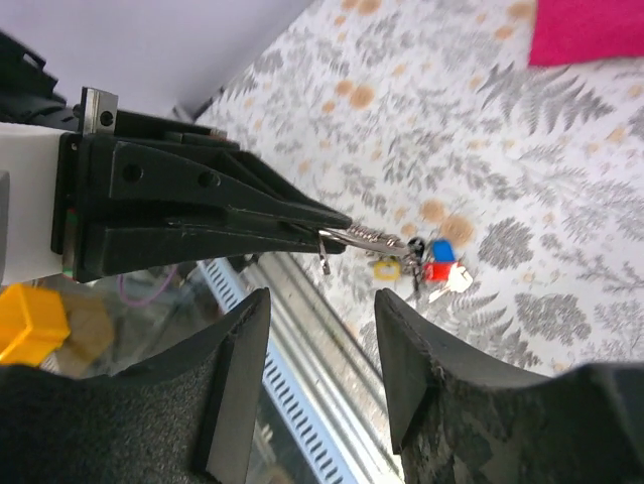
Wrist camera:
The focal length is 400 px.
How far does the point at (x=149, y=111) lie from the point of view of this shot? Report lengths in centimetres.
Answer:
About 77.2 cm
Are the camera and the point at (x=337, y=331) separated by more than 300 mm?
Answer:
Yes
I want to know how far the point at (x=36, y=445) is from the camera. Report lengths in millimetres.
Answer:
About 34 mm
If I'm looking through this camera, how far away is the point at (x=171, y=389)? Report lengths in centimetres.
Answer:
About 5.8 cm
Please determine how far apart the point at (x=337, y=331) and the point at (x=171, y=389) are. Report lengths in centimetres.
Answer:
About 45.8 cm
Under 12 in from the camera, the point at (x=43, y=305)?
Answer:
No
